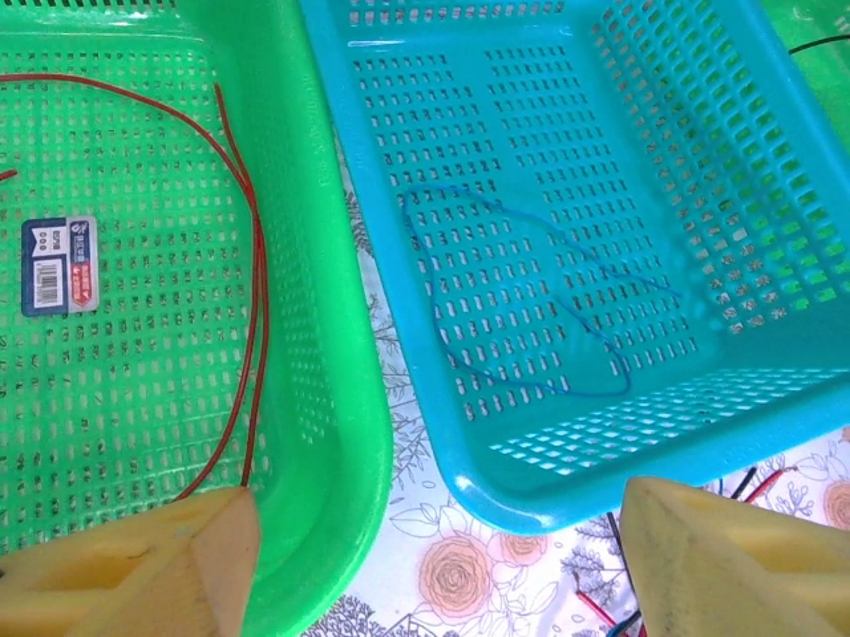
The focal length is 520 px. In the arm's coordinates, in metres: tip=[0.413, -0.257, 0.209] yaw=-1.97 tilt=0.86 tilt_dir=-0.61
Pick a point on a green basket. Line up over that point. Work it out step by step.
Green basket: pixel (116, 392)
Where the gripper would land: (377, 518)
Offset right in the picture ≈ -0.120 m
Offset up in the picture ≈ 0.060 m
Picture right, in the arm's axes = (cos(yaw), sin(yaw)) = (cos(-1.97), sin(-1.97)) = (-0.389, -0.921)
Picture up, in the arm's axes = (-sin(yaw), cos(yaw)) = (0.921, -0.389)
Move = offset right × picture right + offset up × picture up = -0.120 × (-0.389, -0.921) + 0.060 × (0.921, -0.389) = (0.102, 0.087) m
New position = tip + move = (0.413, -0.257) + (0.102, 0.087) = (0.515, -0.170) m
Length of the move = √(0.102² + 0.087²) = 0.134 m
Lined up before the move (within 0.02 m)? 0.134 ≥ 0.02, so no
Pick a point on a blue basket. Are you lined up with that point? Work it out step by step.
Blue basket: pixel (635, 317)
Where the gripper would land: (377, 518)
Offset right in the picture ≈ 0.176 m
Offset up in the picture ≈ 0.123 m
Picture right, in the arm's axes = (cos(yaw), sin(yaw)) = (cos(-1.97), sin(-1.97)) = (-0.389, -0.921)
Picture up, in the arm's axes = (-sin(yaw), cos(yaw)) = (0.921, -0.389)
Move = offset right × picture right + offset up × picture up = 0.176 × (-0.389, -0.921) + 0.123 × (0.921, -0.389) = (0.045, -0.210) m
New position = tip + move = (0.413, -0.257) + (0.045, -0.210) = (0.458, -0.467) m
Length of the move = √(0.045² + (-0.210)²) = 0.215 m
Lined up (within 0.02 m)? 0.215 ≥ 0.02, so no
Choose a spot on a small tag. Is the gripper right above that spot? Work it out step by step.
Small tag: pixel (60, 272)
Where the gripper would land: (377, 518)
Offset right in the picture ≈ -0.157 m
Offset up in the picture ≈ 0.120 m
Picture right, in the arm's axes = (cos(yaw), sin(yaw)) = (cos(-1.97), sin(-1.97)) = (-0.389, -0.921)
Picture up, in the arm's axes = (-sin(yaw), cos(yaw)) = (0.921, -0.389)
Move = offset right × picture right + offset up × picture up = -0.157 × (-0.389, -0.921) + 0.120 × (0.921, -0.389) = (0.172, 0.098) m
New position = tip + move = (0.413, -0.257) + (0.172, 0.098) = (0.585, -0.159) m
Length of the move = √(0.172² + 0.098²) = 0.198 m
Lined up (within 0.02 m)? 0.198 ≥ 0.02, so no
